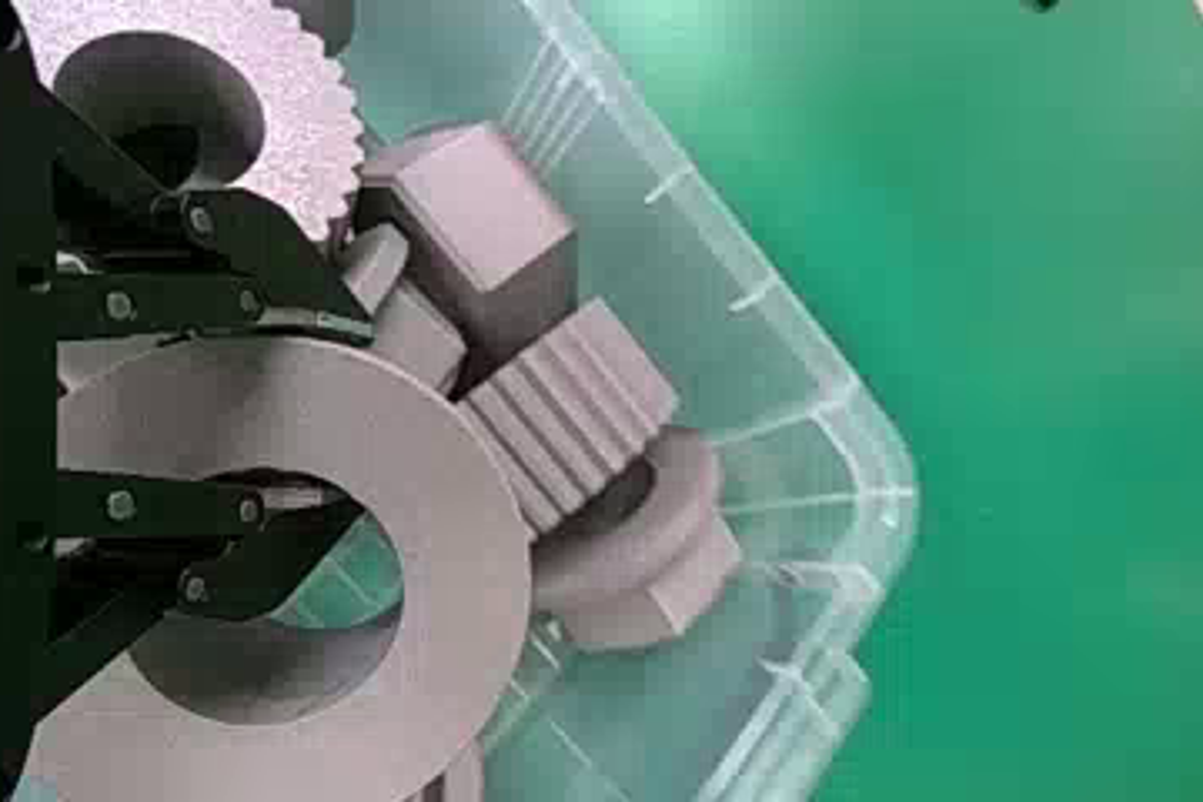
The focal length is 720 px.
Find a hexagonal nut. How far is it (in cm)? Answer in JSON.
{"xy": [452, 188], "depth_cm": 25.2}
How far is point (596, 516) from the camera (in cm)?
28.6
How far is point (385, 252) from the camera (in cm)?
23.7
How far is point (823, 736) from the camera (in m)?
0.228
